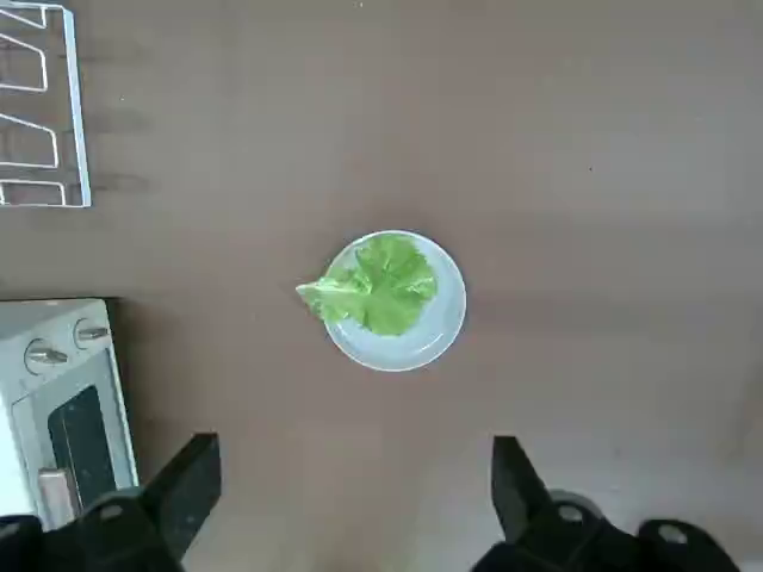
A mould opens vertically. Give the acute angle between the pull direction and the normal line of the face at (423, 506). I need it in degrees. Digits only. 0
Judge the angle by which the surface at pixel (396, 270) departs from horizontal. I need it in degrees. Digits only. 5
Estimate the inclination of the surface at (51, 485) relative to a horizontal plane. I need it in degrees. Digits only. 19
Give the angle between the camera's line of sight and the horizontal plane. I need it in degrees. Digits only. 78
